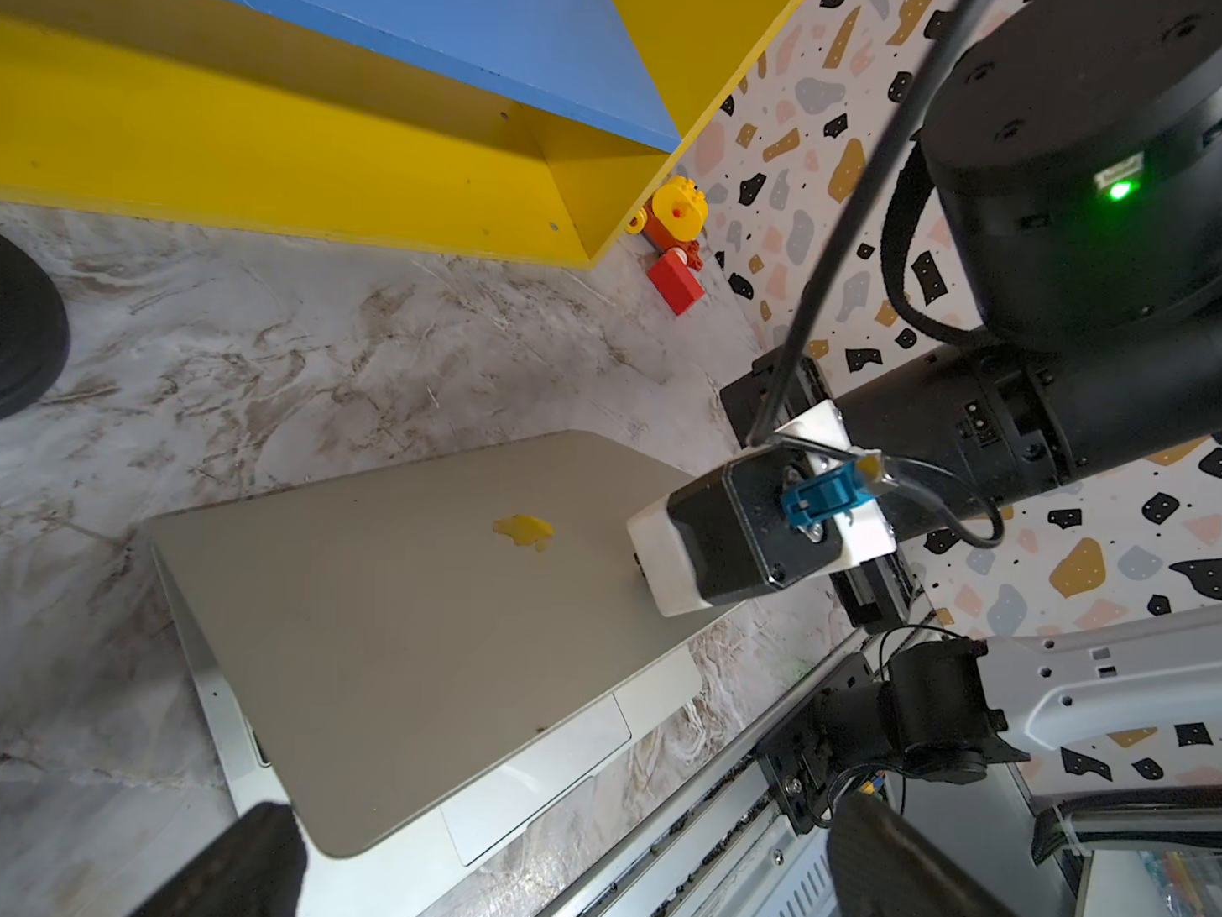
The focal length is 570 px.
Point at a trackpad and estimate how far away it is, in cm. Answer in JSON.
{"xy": [503, 799], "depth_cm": 31.9}
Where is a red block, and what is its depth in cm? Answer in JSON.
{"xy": [671, 274], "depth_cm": 61.2}
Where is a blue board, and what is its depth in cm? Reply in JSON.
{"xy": [536, 43], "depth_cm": 37.7}
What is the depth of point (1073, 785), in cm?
63.0
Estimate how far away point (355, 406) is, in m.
0.36
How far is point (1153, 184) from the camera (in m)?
0.11
